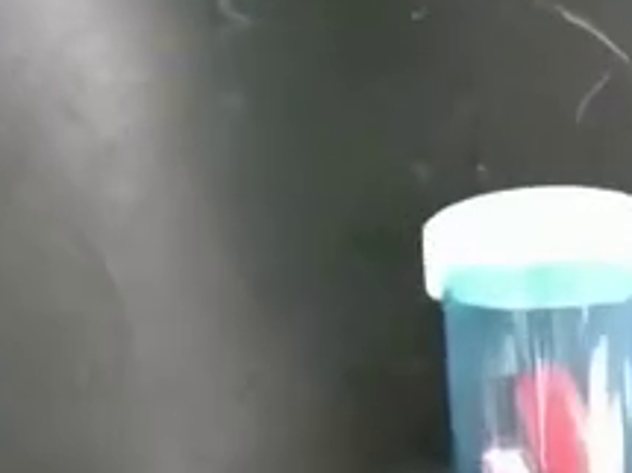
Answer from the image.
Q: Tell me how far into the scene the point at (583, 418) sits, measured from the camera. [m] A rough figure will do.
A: ~0.09m
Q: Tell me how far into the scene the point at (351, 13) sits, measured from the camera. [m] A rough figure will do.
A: ~0.12m
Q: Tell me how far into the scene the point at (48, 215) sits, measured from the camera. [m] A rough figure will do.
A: ~0.12m
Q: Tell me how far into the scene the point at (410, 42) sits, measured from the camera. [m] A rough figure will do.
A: ~0.12m
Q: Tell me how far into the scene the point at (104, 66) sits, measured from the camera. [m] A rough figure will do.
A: ~0.12m
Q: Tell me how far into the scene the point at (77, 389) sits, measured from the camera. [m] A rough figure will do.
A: ~0.11m
